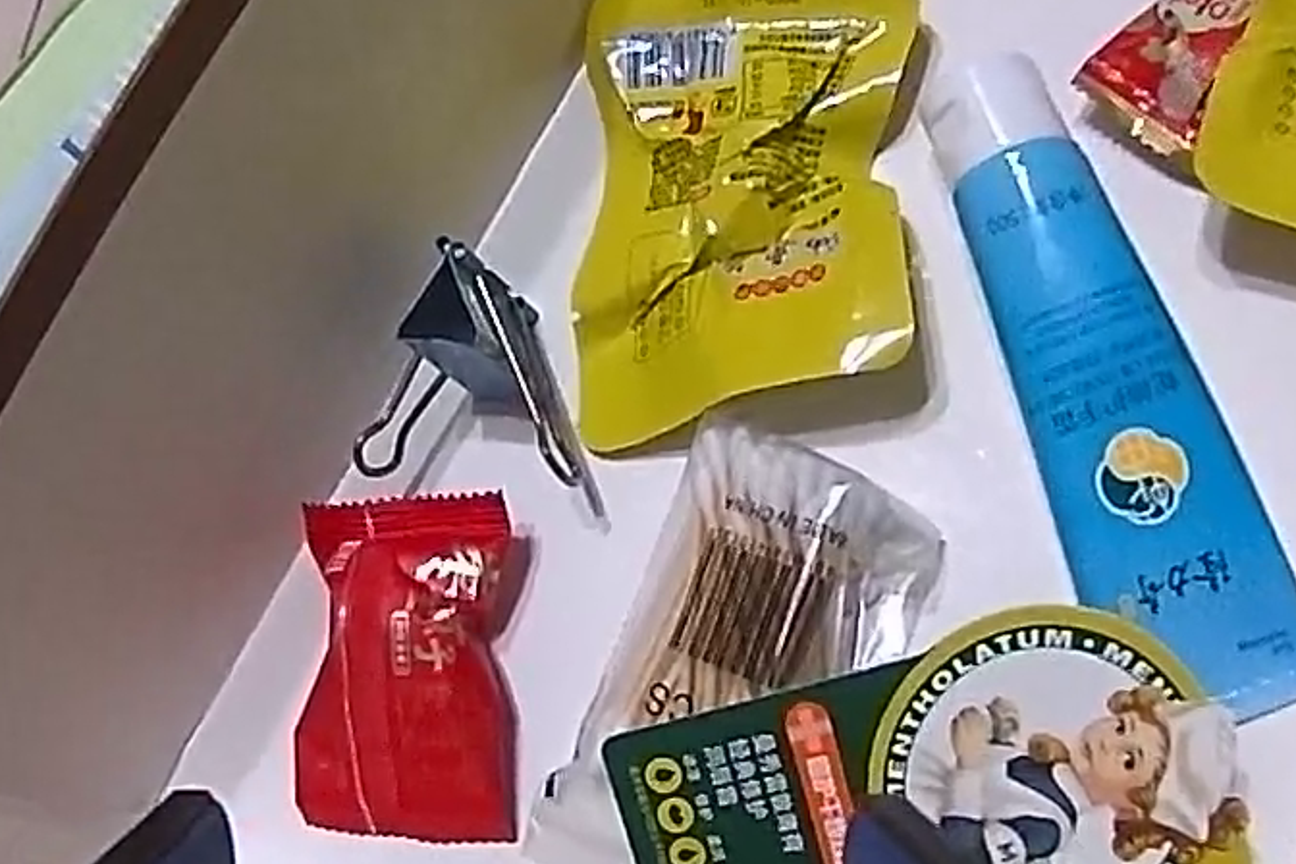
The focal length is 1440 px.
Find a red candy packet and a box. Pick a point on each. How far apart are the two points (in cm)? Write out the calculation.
Red candy packet: at (407, 668), depth ≈ 30.0 cm
Box: at (220, 14), depth ≈ 24.9 cm
Difference in the image plane ≈ 12.8 cm
Depth difference = 30.0 - 24.9 = 5.1 cm
Total distance = sqrt(difference in the image plane^2 + depth difference^2) = sqrt(12.8^2 + 5.1^2) = 13.8 cm
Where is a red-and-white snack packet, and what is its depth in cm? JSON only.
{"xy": [1175, 24], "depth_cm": 27.2}
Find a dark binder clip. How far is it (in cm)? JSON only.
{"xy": [471, 363], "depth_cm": 30.7}
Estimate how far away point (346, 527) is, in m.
0.318
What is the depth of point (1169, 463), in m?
0.254
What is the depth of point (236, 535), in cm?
31.6
